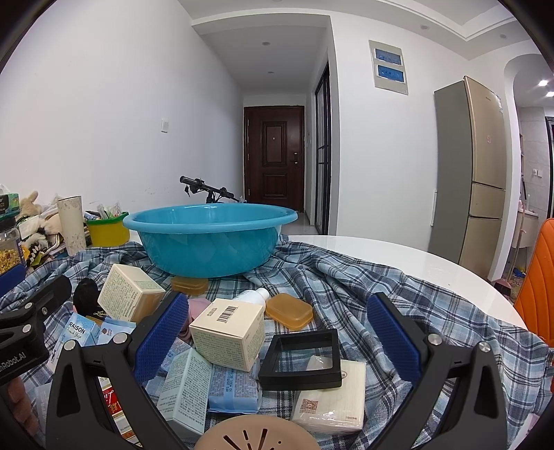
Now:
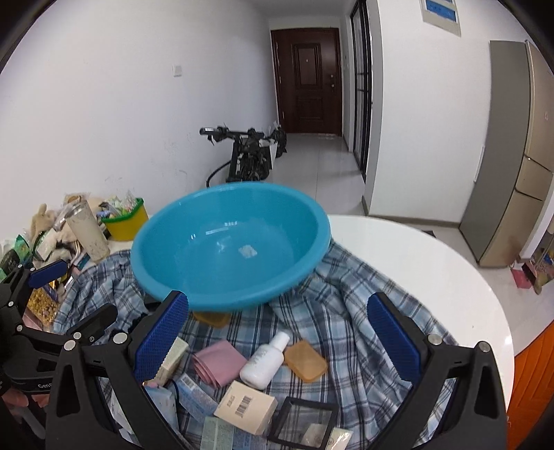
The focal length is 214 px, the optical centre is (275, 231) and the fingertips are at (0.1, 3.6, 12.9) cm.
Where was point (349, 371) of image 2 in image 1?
[336, 314]
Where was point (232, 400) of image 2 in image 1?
[214, 311]
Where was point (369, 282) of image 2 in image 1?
[337, 256]
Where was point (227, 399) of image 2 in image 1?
[207, 311]
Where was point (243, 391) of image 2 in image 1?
[226, 303]
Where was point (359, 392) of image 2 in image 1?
[353, 325]
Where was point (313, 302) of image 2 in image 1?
[288, 269]
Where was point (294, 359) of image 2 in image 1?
[276, 307]
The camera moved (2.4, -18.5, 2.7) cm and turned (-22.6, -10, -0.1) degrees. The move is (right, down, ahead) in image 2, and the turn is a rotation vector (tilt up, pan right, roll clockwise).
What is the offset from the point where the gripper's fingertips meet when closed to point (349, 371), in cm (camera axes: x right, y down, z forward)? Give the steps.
In image 1: (336, 314)
Lens distortion: too large to triangulate
Depth ≈ 23.2 cm
Right of the camera ≈ 10.0 cm
Down from the camera ≈ 19.0 cm
From the fingertips = (right, down, depth) − fingertips = (10.0, 19.0, 23.2) − (0.1, 3.6, 12.9) = (9.9, 15.4, 10.3) cm
Between the fingers? no
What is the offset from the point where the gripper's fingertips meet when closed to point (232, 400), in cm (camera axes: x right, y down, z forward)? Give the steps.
In image 1: (214, 311)
Lens distortion: too large to triangulate
Depth ≈ 17.3 cm
Right of the camera ≈ -4.6 cm
Down from the camera ≈ 18.2 cm
From the fingertips = (right, down, depth) − fingertips = (-4.6, 18.2, 17.3) − (0.1, 3.6, 12.9) = (-4.7, 14.6, 4.4) cm
Between the fingers? no
